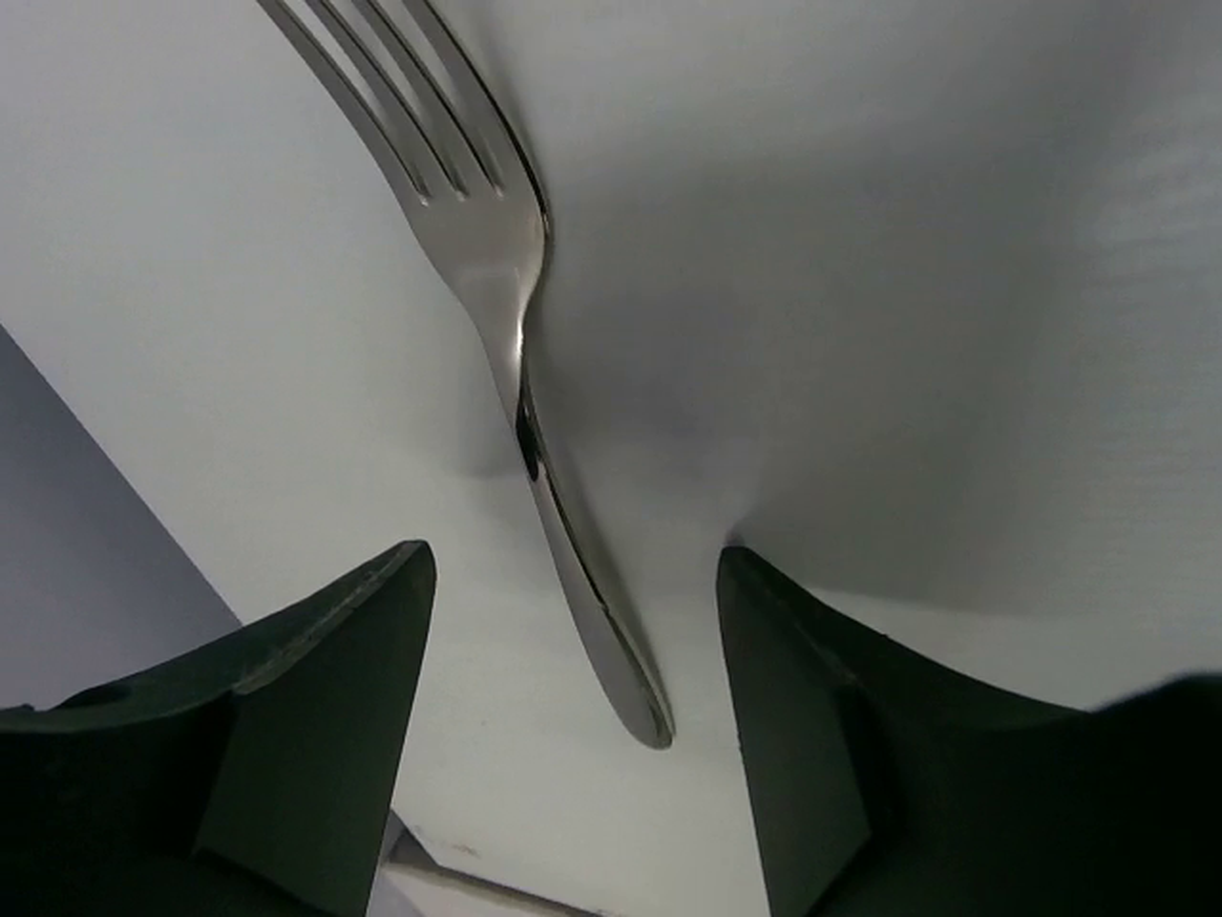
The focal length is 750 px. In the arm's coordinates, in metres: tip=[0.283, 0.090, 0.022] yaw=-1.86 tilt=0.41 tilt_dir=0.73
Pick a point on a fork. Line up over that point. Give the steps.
Fork: at (440, 138)
Where the gripper would land: (591, 525)
Gap right in the picture ≈ -0.023 m
Gap up in the picture ≈ 0.076 m
Picture right, in the arm's axes = (cos(yaw), sin(yaw)) = (cos(-1.86), sin(-1.86)) = (-0.285, -0.958)
Picture up, in the arm's axes = (-sin(yaw), cos(yaw)) = (0.958, -0.285)
Move = gap right × picture right + gap up × picture up = -0.023 × (-0.285, -0.958) + 0.076 × (0.958, -0.285) = (0.079, 0.000) m
Target = tip + move = (0.283, 0.090) + (0.079, 0.000) = (0.362, 0.090) m
Length of the move = √(0.079² + 0.000²) = 0.079 m
Lined up before the move (within 0.02 m)? 0.079 ≥ 0.02, so no
